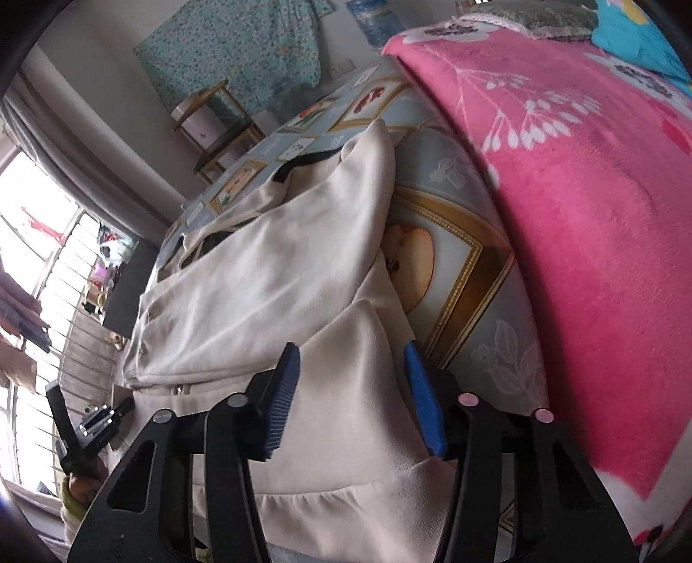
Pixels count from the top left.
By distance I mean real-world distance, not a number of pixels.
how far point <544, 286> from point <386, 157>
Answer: Straight-line distance, point <544, 286> to point <386, 157>: 14.9 cm.
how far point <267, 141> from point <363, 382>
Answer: Straight-line distance, point <267, 141> to point <363, 382>: 55.0 cm.
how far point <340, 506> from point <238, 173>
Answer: Straight-line distance, point <340, 506> to point <238, 173>: 55.8 cm.
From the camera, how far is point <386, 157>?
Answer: From where the picture was taken, point <386, 157> is about 19.3 cm away.
